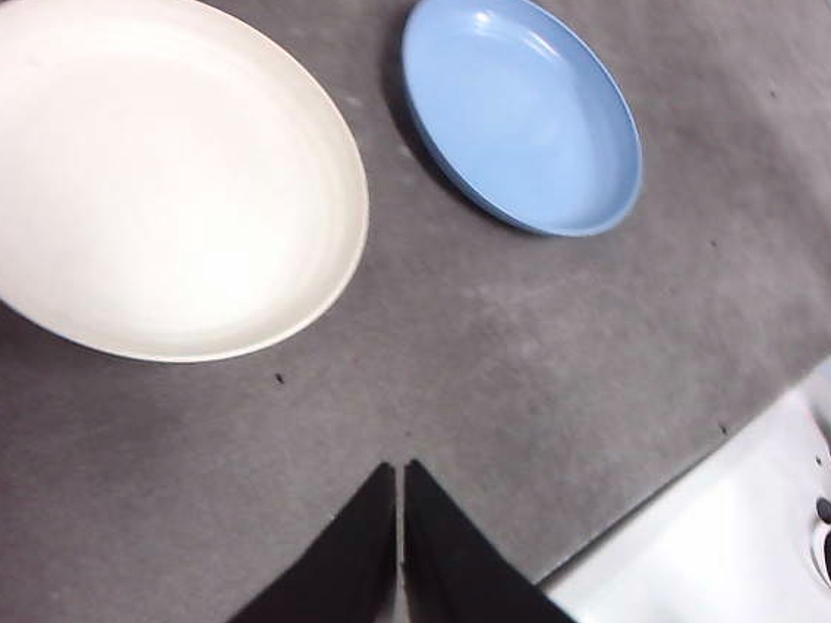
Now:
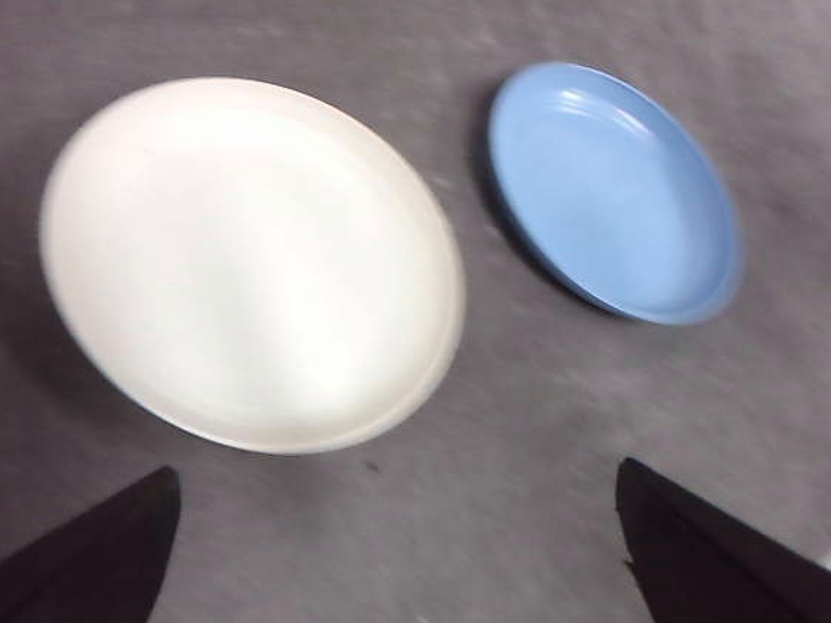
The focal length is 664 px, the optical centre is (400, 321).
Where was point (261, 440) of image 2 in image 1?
[162, 348]
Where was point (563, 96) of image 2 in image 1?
[475, 17]
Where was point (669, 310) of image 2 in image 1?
[575, 226]
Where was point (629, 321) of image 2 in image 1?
[537, 237]
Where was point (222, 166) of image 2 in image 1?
[114, 77]
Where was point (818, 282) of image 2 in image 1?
[719, 203]
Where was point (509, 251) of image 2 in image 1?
[418, 170]
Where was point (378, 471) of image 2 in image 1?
[285, 382]
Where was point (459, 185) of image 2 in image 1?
[368, 103]
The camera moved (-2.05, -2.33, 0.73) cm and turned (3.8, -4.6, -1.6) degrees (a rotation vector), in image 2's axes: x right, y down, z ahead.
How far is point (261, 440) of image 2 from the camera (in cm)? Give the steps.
Same point in image 1: (162, 348)
Lens distortion: small
Corrected for the turn = (162, 348) rotated by (-3.8, 4.6, 1.6) degrees = (218, 385)
Disparity in y = 385 - 440 = -55 px
Pixels from centre = 385 - 321 = 64 px
Depth = (focal length × move down - pixels from centre × move ahead) / disparity = (664 × (-2.33) - 64 × 0.73) / (-55) = (-1547.12 - 46.72) / (-55) = -1593.84 / (-55) = 29.0 cm
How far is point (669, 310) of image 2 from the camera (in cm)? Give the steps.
Same point in image 1: (575, 226)
Lens distortion: small
Corrected for the turn = (575, 226) rotated by (-3.8, 4.6, 1.6) degrees = (634, 275)
Disparity in x = 634 - 669 = -35 px
Pixels from centre = 634 - 400 = 234 px
Depth = (focal length × move right - pixels from centre × move ahead) / disparity = (664 × (-2.05) - 234 × 0.73) / (-35) = (-1361.2 - 170.82) / (-35) = -1532.02 / (-35) = 43.8 cm
